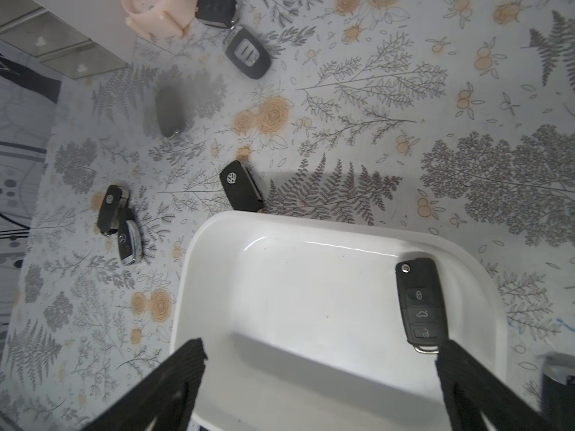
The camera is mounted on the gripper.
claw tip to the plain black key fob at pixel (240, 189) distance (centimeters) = 20.9
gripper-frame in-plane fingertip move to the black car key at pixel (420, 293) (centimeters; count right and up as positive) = 7.9, -4.9
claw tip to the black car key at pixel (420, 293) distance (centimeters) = 12.5
